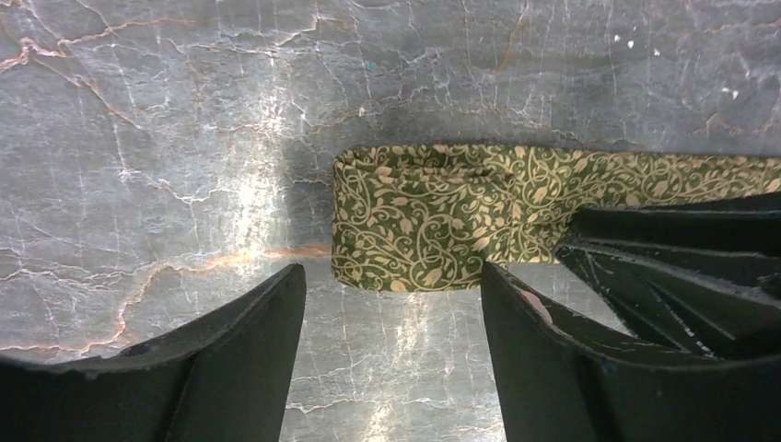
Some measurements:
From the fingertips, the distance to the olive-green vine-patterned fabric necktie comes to 1.2 inches.
